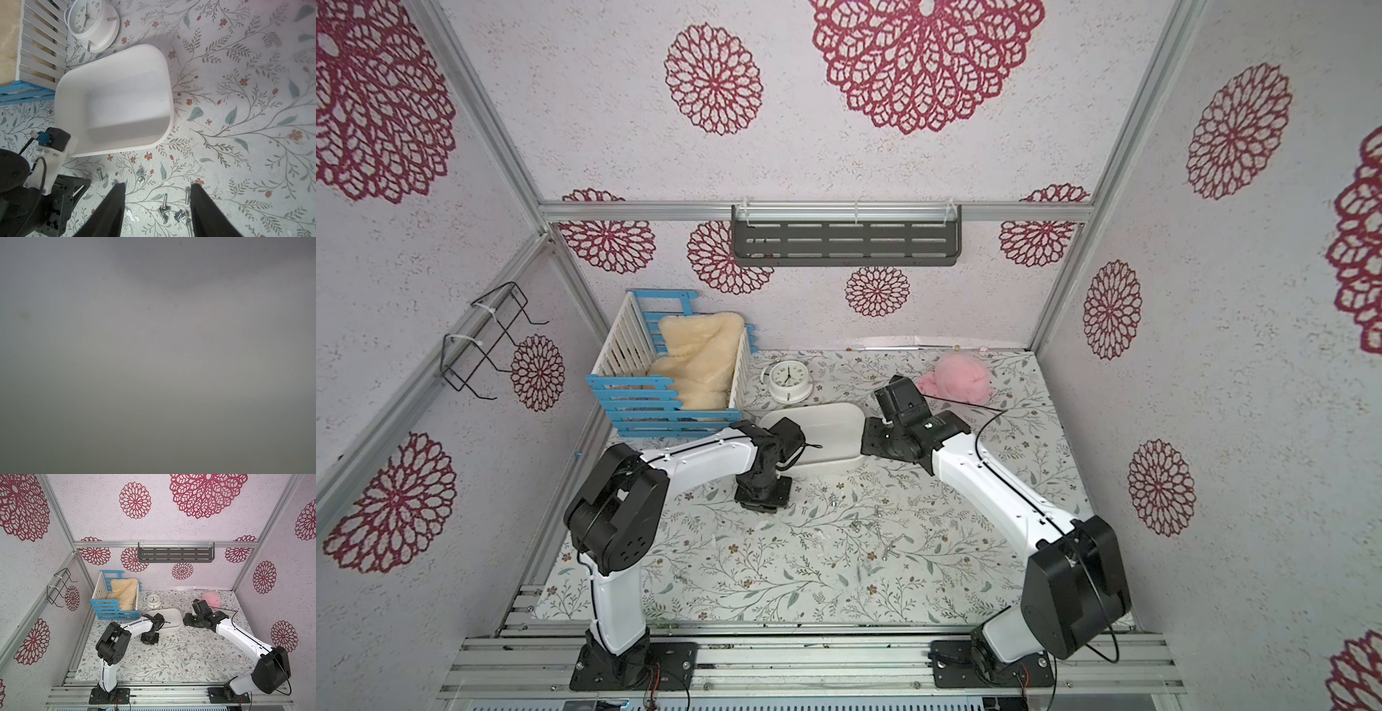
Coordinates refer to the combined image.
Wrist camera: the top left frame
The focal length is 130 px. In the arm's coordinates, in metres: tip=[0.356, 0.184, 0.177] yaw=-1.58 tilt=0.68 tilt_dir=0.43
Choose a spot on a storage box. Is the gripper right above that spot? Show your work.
Storage box: at (125, 98)
Going straight down, the gripper lands at: (185, 157)
Offset right in the image ~ -0.131 m
Offset up in the image ~ 0.115 m
Image right, in the arm's axes = (cos(yaw), sin(yaw)) = (cos(-1.58), sin(-1.58)) = (-0.009, -1.000)
Image up, in the arm's axes = (-sin(yaw), cos(yaw)) = (1.000, -0.009)
Move = offset right * image right + offset up * image up = -0.131 * (-0.009, -1.000) + 0.115 * (1.000, -0.009) = (0.116, 0.130) m
Goal = tip + move = (0.356, 0.184) + (0.116, 0.130) = (0.472, 0.314) m
Length of the move = sqrt(0.116**2 + 0.130**2) = 0.174 m
Lined up (within 0.02 m)? 0.174 >= 0.02, so no
